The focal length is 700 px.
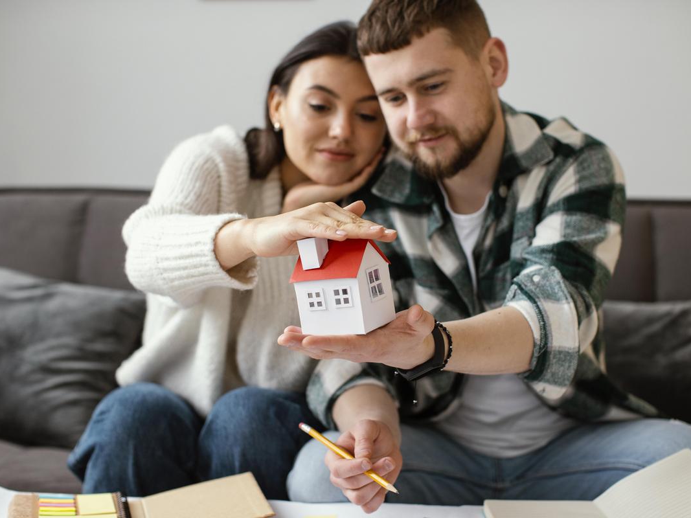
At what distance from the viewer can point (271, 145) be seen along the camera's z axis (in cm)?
134

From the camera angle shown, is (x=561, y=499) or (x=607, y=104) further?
(x=607, y=104)

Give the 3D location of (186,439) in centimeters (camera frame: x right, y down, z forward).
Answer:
(-28, 32, 124)

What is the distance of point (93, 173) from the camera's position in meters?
2.19

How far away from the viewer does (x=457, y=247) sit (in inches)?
49.9

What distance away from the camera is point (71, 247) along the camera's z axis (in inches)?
72.9

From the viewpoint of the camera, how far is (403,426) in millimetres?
1249

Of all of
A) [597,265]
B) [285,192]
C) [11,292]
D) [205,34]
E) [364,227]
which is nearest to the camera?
[364,227]

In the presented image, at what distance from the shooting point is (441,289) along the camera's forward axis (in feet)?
4.11

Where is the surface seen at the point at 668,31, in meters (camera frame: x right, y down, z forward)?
(0.85, -0.60, 1.82)

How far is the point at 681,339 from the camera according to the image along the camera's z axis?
1.51 meters

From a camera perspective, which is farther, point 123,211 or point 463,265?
point 123,211

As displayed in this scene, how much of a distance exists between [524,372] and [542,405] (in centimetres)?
21

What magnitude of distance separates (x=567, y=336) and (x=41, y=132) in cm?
182

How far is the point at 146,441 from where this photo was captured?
1185 mm

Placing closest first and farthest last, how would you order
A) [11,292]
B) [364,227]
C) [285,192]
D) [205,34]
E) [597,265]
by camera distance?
[364,227], [597,265], [285,192], [11,292], [205,34]

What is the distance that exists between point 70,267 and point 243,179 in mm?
764

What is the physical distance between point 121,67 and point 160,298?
1159 millimetres

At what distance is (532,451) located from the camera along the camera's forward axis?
1233 mm

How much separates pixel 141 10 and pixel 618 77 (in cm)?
137

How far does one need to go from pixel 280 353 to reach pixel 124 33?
4.25 ft

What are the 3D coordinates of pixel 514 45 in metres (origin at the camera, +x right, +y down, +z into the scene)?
(0.45, -0.57, 1.87)

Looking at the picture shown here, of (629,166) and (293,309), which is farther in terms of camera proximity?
(629,166)
